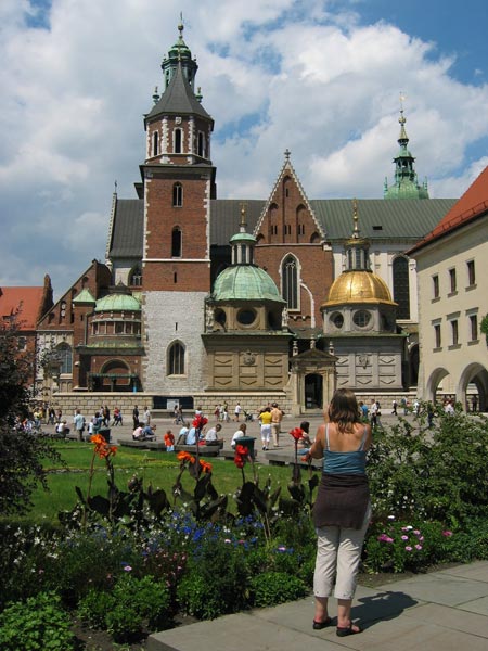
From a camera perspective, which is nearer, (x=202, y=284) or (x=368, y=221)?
(x=202, y=284)

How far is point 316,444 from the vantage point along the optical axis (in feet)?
18.0

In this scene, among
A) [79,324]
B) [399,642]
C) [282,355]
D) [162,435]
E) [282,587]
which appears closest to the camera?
[399,642]

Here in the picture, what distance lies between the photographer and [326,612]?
529cm

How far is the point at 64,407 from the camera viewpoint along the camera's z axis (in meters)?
40.2

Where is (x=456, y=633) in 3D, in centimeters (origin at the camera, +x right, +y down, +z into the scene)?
(152, 221, 497)

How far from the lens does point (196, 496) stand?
7.72 metres

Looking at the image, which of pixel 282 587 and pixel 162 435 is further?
pixel 162 435

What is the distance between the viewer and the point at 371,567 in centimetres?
704

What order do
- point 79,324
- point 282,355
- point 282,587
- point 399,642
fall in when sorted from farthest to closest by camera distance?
point 79,324 > point 282,355 > point 282,587 > point 399,642

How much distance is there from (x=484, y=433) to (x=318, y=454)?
14.5 feet

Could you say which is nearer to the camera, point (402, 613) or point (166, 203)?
point (402, 613)

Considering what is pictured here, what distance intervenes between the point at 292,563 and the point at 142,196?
194ft

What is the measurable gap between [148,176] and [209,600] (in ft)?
154

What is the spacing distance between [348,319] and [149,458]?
3103 centimetres

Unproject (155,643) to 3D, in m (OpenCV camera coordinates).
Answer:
(-0.63, 2.28, 4.97)

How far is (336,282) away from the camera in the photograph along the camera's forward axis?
50906mm

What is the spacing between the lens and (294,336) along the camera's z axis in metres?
47.7

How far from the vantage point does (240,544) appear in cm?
680

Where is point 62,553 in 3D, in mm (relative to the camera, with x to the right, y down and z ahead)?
(-1615, 2030, 6156)

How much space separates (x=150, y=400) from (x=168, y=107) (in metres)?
23.1

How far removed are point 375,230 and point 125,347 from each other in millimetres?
24006

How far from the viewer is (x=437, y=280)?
37.2m
